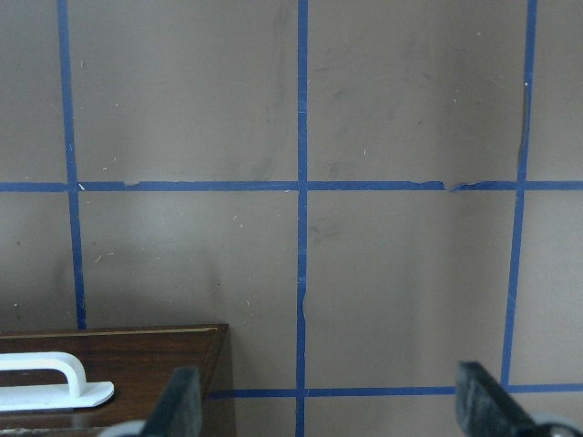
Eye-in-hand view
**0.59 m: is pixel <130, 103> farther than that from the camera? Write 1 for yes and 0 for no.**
0

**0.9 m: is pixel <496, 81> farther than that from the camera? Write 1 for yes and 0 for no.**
0

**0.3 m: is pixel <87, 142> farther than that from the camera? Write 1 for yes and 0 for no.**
1

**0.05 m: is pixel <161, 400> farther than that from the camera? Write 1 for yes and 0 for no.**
1

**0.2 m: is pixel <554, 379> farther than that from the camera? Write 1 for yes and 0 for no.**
1

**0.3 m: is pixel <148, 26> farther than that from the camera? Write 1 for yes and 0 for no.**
1

